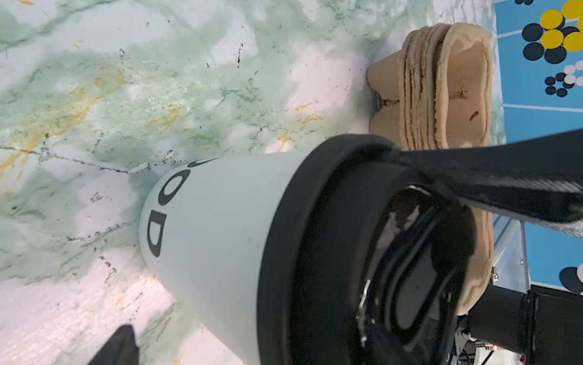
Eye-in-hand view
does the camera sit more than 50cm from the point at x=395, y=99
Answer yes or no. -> no
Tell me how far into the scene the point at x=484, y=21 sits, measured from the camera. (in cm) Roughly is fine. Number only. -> 56
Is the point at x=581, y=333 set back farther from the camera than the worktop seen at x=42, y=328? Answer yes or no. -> yes
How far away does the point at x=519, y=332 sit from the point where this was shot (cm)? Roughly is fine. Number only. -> 45
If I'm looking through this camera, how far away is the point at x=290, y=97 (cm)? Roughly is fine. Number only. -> 25
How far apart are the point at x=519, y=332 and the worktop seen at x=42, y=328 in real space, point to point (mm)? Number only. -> 470
